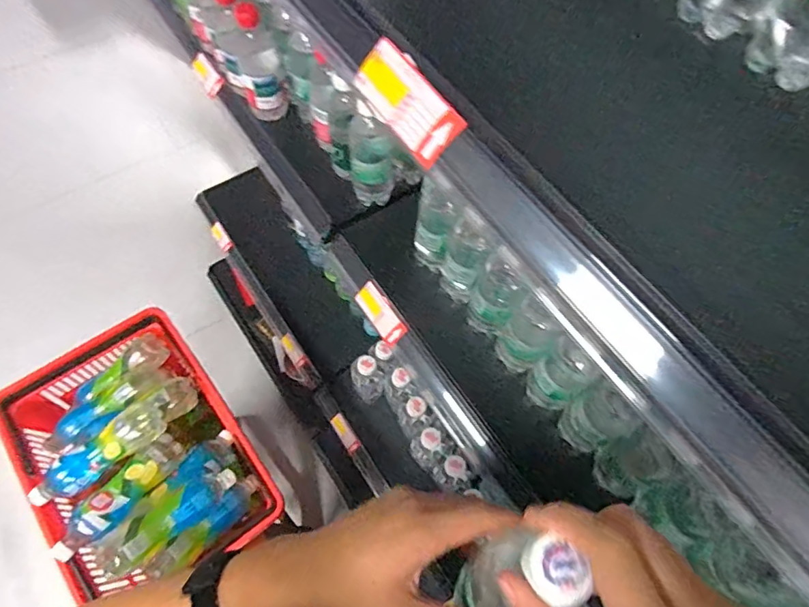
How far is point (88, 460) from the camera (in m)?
0.81
